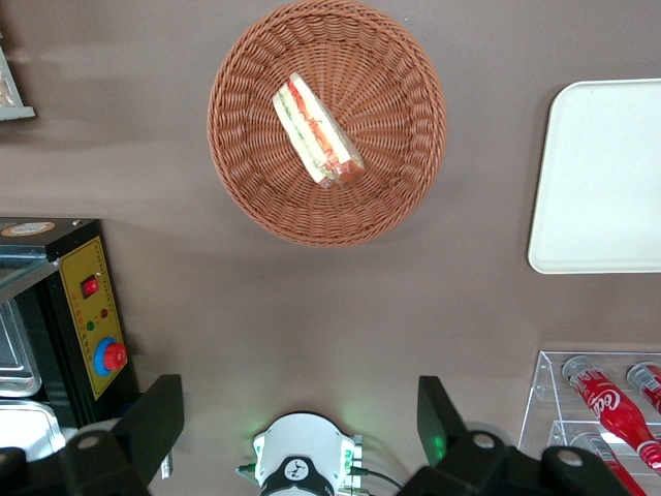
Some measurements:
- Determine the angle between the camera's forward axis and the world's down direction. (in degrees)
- 21 degrees
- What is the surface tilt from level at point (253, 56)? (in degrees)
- 63 degrees
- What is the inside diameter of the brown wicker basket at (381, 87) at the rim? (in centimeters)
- 27.3 cm
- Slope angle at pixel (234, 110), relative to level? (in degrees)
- 60 degrees
